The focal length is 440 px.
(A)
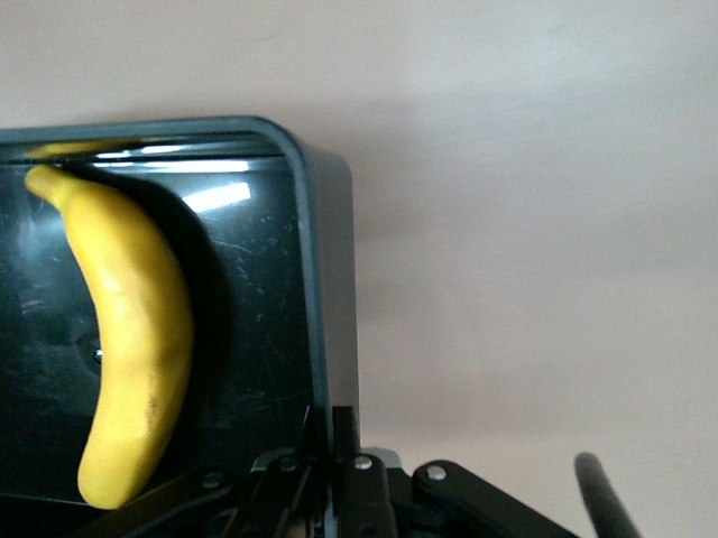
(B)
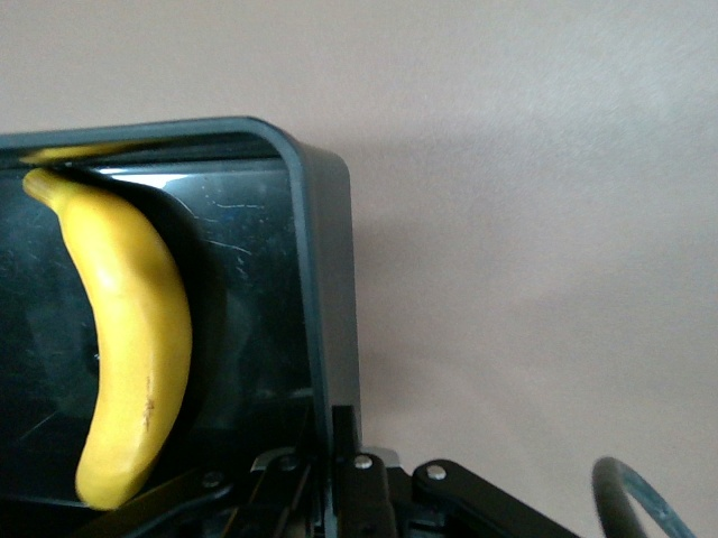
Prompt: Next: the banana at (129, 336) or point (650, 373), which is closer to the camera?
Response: banana at (129, 336)

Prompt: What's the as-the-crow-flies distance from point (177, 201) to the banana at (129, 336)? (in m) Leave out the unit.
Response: 0.063

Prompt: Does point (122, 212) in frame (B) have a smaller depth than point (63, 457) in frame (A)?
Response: Yes

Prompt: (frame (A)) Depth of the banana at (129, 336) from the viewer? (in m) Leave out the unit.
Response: 0.181

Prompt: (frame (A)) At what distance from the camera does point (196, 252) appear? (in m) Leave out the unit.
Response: 0.210

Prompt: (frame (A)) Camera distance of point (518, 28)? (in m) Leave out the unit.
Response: 0.256

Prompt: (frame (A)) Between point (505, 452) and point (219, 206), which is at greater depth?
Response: point (505, 452)

